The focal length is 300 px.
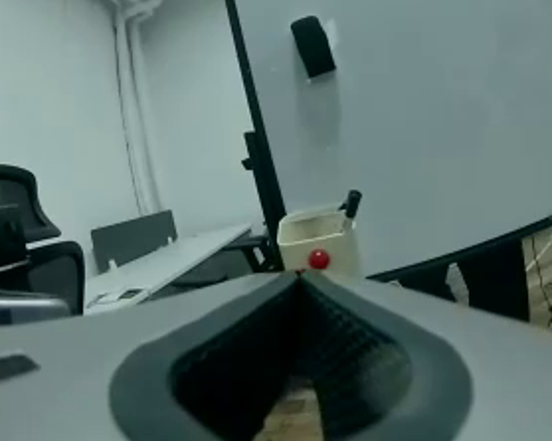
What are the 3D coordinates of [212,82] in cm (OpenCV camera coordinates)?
(-54.0, -110.2, 223.7)

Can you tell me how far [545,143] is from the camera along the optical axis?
0.423m

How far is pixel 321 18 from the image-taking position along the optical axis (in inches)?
18.13

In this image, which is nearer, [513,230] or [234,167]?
[513,230]

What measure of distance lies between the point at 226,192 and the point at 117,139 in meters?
0.942

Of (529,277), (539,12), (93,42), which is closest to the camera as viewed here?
(539,12)

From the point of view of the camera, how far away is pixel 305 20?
43.4 cm

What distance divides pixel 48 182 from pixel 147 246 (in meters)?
0.769

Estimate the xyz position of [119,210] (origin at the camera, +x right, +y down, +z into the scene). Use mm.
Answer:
(-1111, -26, 2066)

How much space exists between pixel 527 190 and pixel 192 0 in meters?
2.801

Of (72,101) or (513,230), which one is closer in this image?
(513,230)

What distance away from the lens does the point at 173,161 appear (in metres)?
2.445

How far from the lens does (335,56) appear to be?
47.2cm

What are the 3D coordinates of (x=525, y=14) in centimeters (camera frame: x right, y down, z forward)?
(49.2, -36.3, 37.1)

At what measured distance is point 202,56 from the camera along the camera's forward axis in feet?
7.254

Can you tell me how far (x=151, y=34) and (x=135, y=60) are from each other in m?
0.304

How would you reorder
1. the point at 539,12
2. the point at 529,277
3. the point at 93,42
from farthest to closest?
the point at 93,42
the point at 529,277
the point at 539,12

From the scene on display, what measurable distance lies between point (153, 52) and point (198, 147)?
1.009 m

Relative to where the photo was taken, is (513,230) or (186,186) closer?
(513,230)

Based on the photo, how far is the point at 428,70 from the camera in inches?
17.42

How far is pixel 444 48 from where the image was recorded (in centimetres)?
42.6

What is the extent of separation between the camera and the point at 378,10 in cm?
43.5

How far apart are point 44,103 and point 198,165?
4.015 ft
